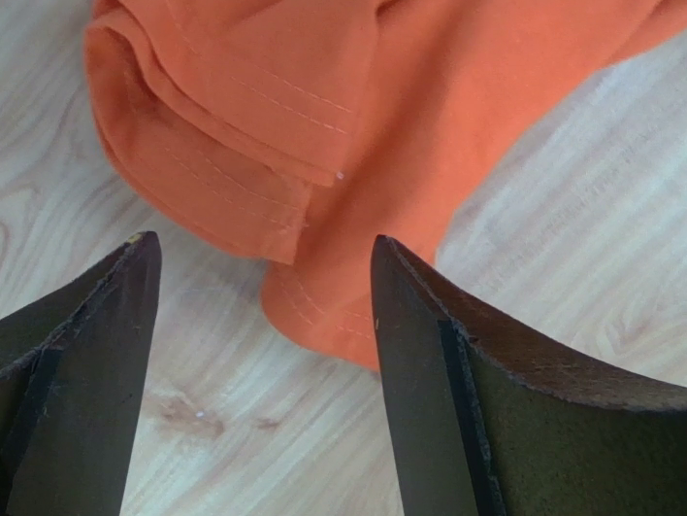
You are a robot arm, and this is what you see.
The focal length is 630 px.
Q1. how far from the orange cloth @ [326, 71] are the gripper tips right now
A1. 0.061 m.

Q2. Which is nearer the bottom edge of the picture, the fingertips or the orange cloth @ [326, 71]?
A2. The fingertips.

